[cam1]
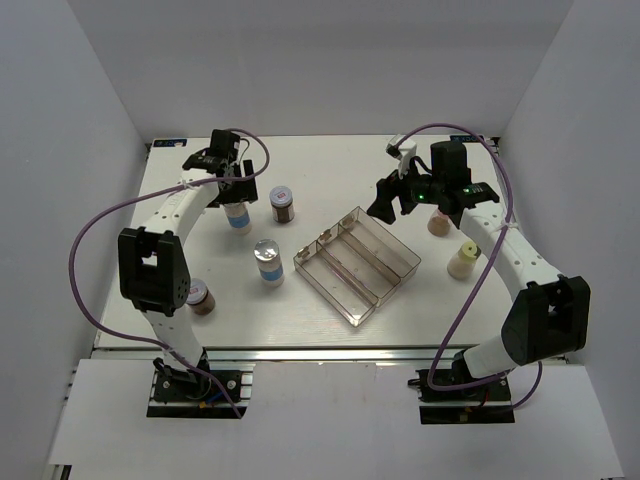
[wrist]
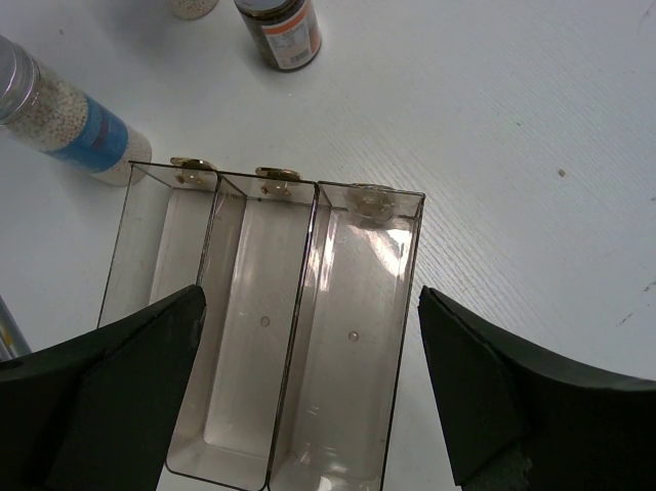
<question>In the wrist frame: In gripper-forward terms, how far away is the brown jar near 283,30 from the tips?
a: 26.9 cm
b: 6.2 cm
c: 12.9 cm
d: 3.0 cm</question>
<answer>a</answer>
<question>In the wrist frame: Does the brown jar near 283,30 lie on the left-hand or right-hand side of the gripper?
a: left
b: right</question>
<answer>a</answer>
